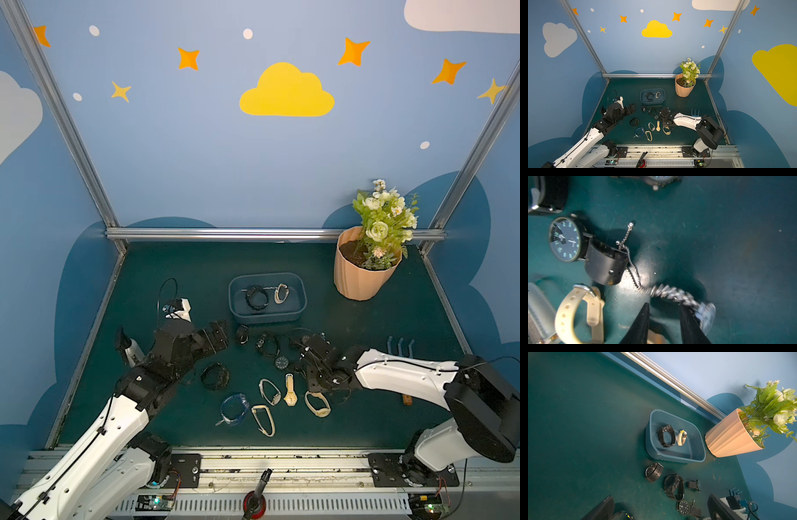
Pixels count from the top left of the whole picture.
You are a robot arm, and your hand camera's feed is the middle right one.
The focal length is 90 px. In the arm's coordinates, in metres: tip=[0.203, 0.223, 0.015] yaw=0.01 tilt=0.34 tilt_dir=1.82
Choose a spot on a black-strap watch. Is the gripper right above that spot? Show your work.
Black-strap watch: at (598, 263)
Spot straight below the gripper: (663, 304)
Gap right in the picture ≈ -0.048 m
Gap up in the picture ≈ 0.048 m
Picture right, in the arm's axes = (cos(yaw), sin(yaw)) = (cos(0.01), sin(0.01)) = (1.000, 0.010)
Picture up, in the arm's axes = (-sin(yaw), cos(yaw)) = (-0.010, 1.000)
Move = gap right × picture right + gap up × picture up = -0.048 × (1.000, 0.010) + 0.048 × (-0.010, 1.000) = (-0.048, 0.048) m
New position = tip + move = (0.203, 0.223) + (-0.048, 0.048) = (0.155, 0.271) m
Length of the move = √((-0.048)² + 0.048²) = 0.068 m
Lined up (within 0.02 m)? 0.068 ≥ 0.02, so no
